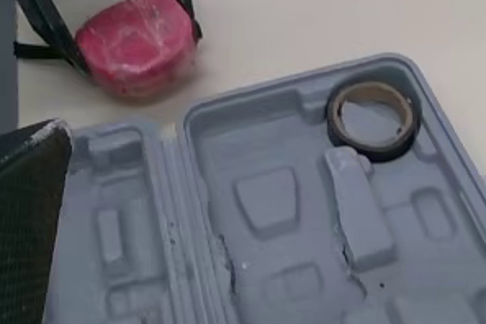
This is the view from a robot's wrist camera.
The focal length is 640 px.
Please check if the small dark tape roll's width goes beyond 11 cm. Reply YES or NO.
NO

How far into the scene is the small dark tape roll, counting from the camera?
approx. 30 cm

